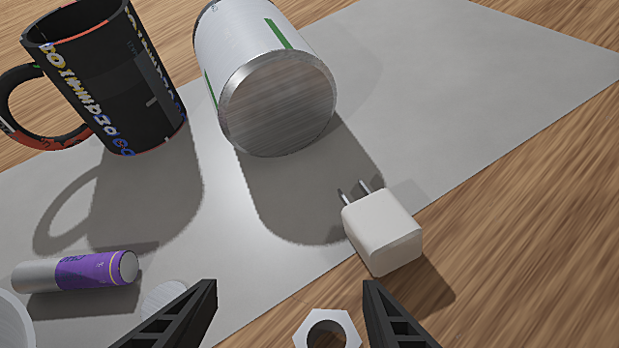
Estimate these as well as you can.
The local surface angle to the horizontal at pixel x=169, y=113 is 89 degrees.
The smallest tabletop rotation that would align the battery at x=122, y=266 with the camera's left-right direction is 1 degree.
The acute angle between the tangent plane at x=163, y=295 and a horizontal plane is 0 degrees.
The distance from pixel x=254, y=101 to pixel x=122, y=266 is 11.4cm.
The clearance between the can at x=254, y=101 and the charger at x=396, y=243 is 5.2cm.
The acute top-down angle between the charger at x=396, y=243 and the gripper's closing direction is 65 degrees.
